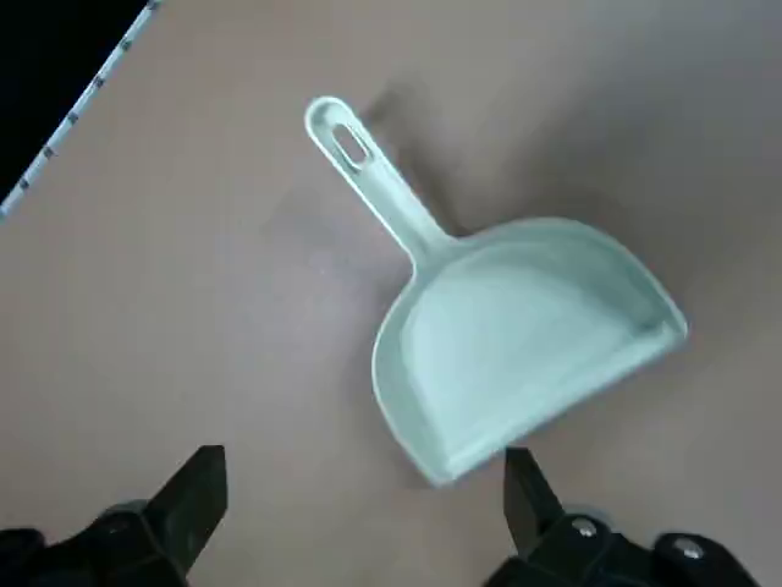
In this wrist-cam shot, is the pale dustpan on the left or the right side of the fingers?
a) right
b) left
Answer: a) right
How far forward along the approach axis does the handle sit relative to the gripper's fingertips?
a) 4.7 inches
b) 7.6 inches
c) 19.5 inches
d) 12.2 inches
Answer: b) 7.6 inches
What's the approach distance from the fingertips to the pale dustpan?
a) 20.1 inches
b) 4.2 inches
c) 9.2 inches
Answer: c) 9.2 inches
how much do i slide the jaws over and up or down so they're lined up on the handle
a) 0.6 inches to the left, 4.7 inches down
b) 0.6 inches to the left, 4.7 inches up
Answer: b) 0.6 inches to the left, 4.7 inches up
